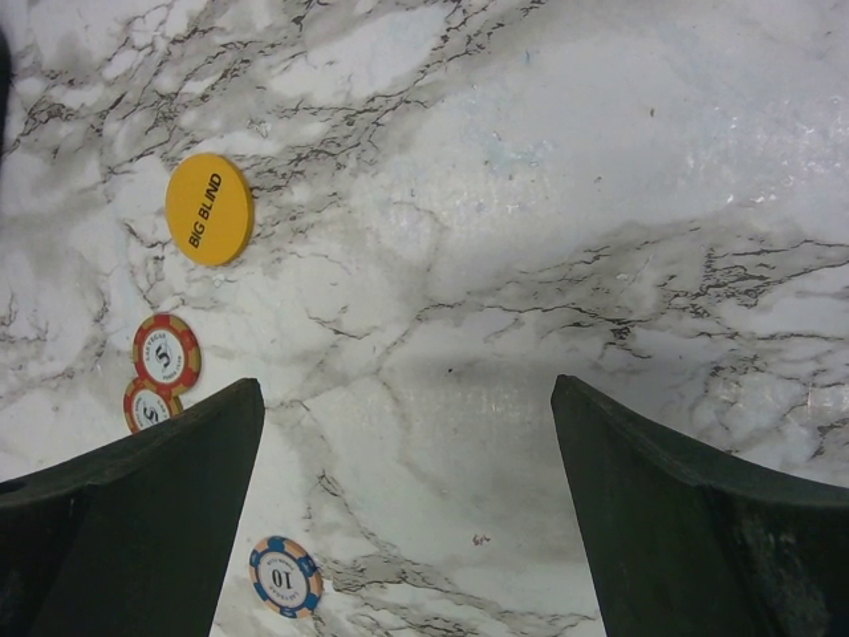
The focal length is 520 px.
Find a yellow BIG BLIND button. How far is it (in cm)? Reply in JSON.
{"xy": [207, 199], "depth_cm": 22.4}
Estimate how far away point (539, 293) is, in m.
0.18
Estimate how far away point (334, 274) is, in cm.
20.7
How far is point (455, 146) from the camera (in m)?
0.18
